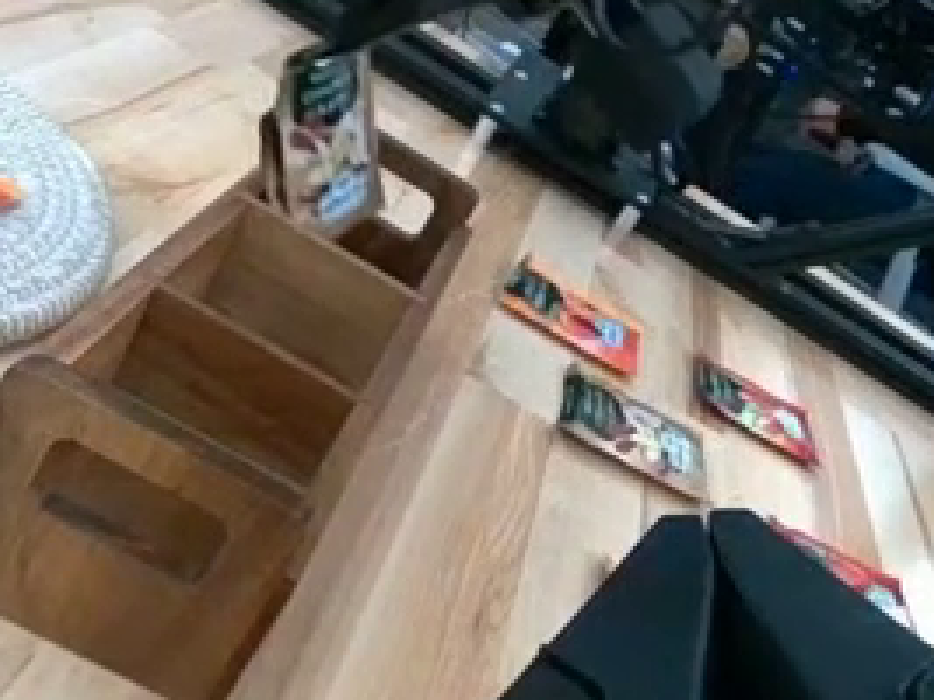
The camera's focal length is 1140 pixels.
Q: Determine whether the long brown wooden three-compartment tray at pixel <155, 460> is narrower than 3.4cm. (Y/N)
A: N
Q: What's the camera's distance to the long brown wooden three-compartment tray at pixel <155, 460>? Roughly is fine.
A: 24cm
